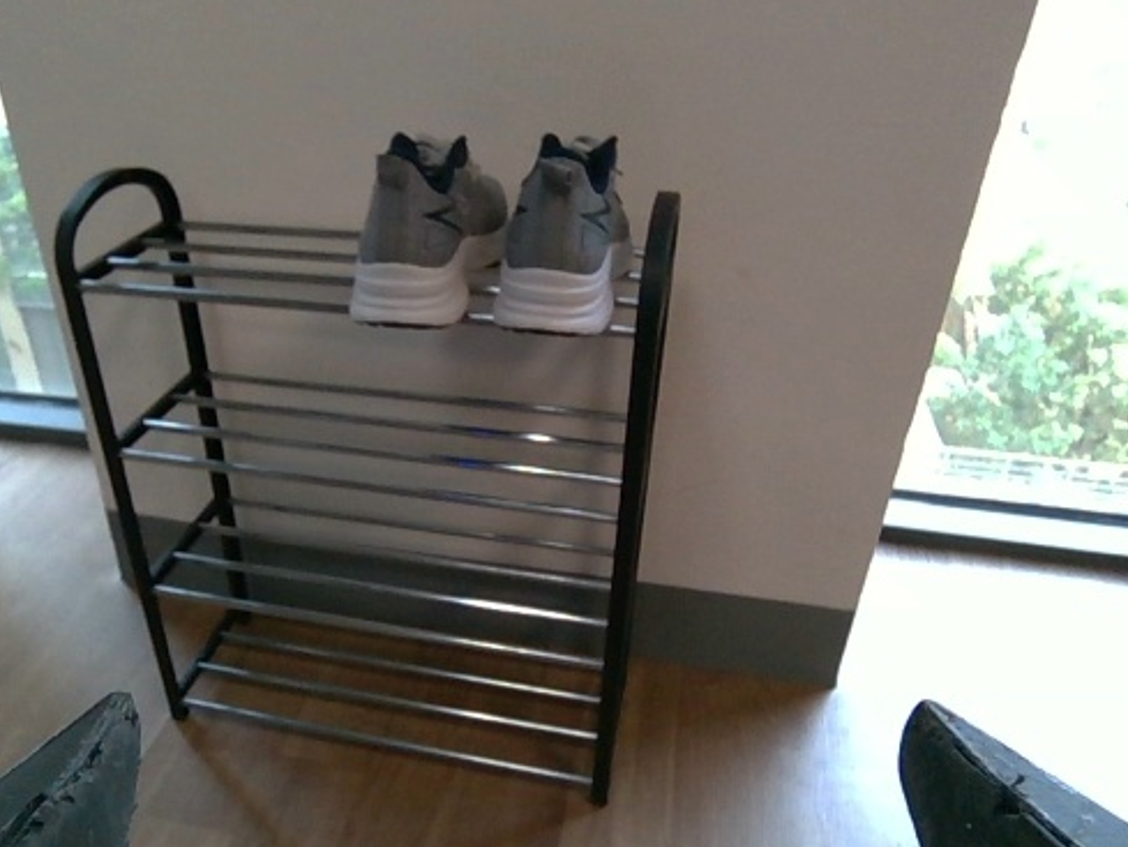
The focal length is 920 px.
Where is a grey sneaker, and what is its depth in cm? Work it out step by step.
Location: (437, 213)
Opposite edges: (418, 326), (446, 146)
Size in the image = sqrt((446 - 418)^2 + (326 - 146)^2) = 182 px
Real size ≈ 13.2 cm
Depth = focal length * real size / size in the image = 920 * 13.2 / 182 = 66.7 cm
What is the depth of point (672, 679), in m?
1.057
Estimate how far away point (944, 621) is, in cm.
114.2
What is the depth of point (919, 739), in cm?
9.7
